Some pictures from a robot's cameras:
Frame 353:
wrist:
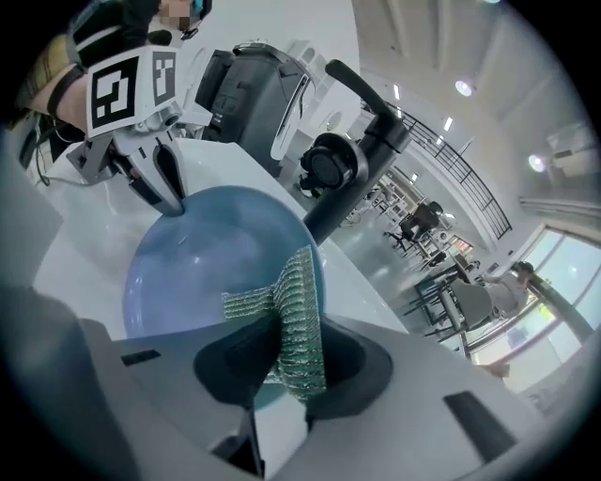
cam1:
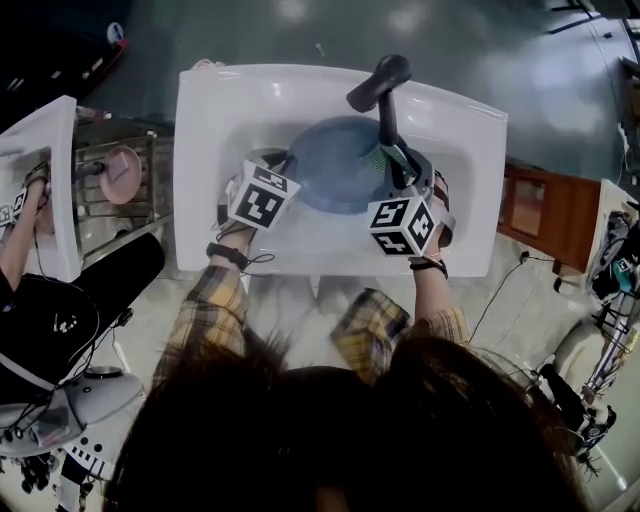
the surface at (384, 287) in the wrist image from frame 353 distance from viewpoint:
130 cm.
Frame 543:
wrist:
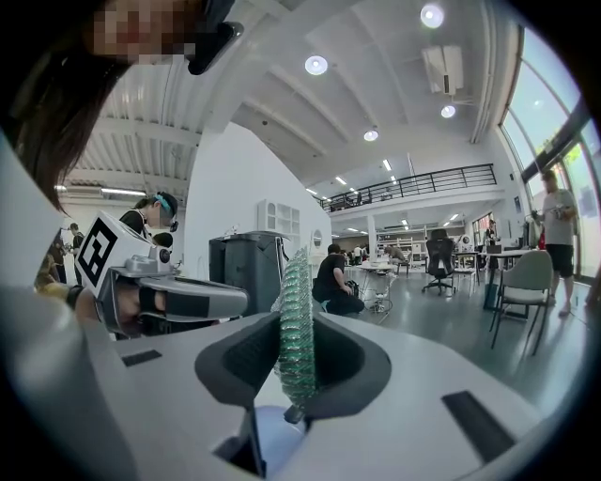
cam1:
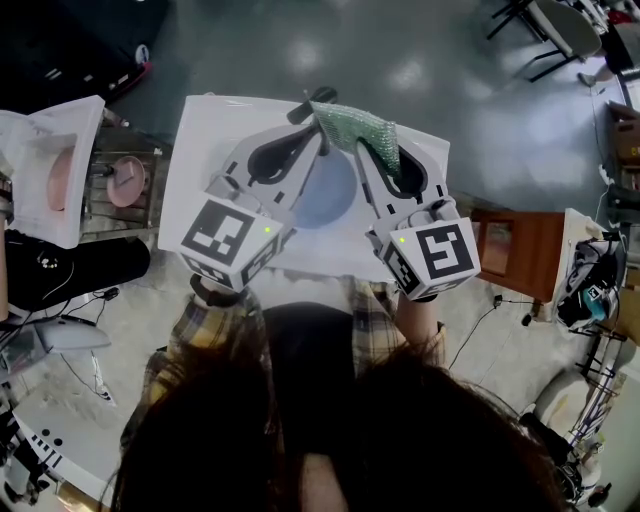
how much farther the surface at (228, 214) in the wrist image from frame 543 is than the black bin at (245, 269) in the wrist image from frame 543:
94 cm.
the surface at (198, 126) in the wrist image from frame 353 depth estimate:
43 cm.
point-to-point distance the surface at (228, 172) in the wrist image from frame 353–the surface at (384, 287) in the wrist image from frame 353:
160 cm.
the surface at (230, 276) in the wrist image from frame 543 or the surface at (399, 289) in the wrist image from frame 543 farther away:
The surface at (399, 289) in the wrist image from frame 543.
